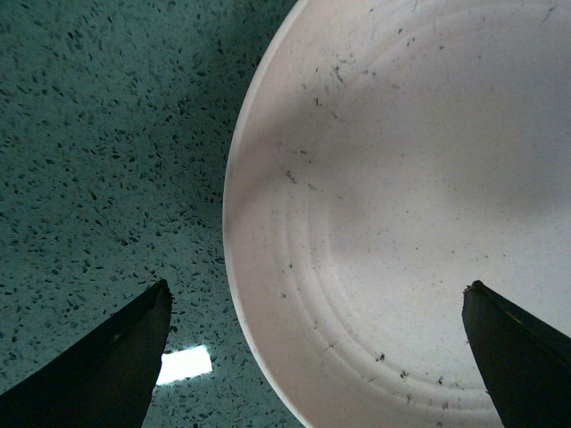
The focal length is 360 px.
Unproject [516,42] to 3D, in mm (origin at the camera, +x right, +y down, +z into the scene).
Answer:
(90, -69, 138)

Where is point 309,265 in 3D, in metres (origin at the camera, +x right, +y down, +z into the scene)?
(0.010, 0.018, 0.142)

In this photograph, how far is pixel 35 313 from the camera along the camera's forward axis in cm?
14.1

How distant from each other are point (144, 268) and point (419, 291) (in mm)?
113

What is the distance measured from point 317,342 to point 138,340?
0.274ft

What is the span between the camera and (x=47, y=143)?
0.13 meters

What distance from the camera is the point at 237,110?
13.6 cm

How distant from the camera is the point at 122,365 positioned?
7.3cm

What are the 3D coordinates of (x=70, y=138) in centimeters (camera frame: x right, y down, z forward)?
(-8.1, -3.0, 13.3)

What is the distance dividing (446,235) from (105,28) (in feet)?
0.50

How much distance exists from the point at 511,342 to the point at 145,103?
0.14 metres

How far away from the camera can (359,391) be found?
14.6cm

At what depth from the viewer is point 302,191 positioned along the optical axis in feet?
0.46

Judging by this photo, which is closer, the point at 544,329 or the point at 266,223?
the point at 544,329

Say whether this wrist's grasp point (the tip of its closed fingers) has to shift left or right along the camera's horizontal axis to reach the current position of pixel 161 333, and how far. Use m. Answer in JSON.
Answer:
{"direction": "left", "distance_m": 0.041}

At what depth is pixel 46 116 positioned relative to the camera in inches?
5.18

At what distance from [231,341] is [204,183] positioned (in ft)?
0.22

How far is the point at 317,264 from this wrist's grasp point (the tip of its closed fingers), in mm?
42

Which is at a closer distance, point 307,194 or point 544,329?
point 544,329

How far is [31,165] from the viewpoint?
0.13 m

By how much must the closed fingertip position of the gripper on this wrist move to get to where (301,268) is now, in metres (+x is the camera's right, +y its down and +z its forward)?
(-0.003, -0.002, 0.039)

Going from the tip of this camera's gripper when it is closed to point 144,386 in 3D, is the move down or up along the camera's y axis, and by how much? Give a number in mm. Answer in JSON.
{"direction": "down", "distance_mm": 18}

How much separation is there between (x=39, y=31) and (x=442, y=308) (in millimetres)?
189

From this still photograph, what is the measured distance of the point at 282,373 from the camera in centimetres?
12.6
